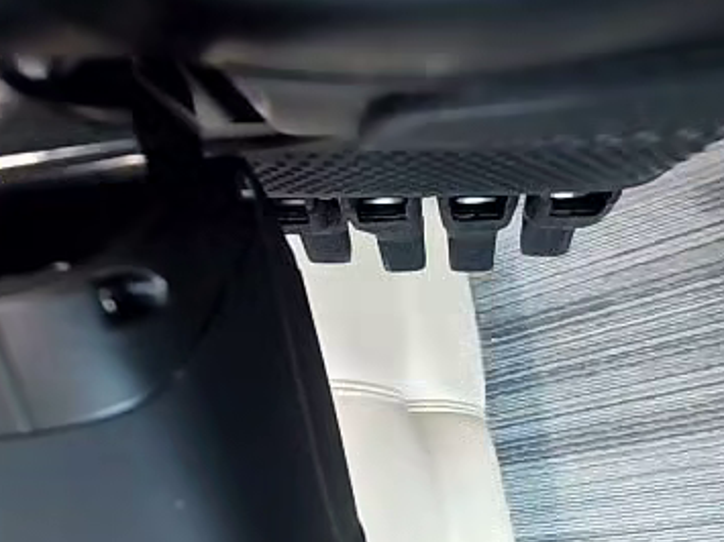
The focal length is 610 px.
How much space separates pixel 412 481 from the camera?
37.1cm

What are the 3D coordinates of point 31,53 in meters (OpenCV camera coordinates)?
(-0.025, -0.016, 0.051)

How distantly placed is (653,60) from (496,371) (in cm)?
60.3

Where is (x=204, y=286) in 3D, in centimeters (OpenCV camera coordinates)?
(-1.3, 0.1, 5.2)

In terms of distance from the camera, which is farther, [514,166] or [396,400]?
[396,400]

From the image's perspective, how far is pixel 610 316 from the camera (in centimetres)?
57.5

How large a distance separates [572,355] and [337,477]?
55.3 centimetres

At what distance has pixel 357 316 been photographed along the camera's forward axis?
38.2cm

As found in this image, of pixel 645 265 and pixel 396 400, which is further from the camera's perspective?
pixel 645 265

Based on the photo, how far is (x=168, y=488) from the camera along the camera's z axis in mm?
46

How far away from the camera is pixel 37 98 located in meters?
0.053

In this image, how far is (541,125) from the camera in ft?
0.175

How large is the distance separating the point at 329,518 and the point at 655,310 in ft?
1.835

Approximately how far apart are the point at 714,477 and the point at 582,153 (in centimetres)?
54.8

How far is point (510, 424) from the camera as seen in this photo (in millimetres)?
604

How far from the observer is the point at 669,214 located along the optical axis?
567 mm

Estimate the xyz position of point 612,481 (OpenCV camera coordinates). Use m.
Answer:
(0.234, 0.196, 0.540)

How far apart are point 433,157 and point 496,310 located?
0.588m

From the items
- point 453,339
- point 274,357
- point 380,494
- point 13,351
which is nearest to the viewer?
point 13,351

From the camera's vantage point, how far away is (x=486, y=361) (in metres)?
0.633

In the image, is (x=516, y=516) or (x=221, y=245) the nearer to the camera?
(x=221, y=245)

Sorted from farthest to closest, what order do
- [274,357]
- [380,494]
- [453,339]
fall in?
[453,339] → [380,494] → [274,357]
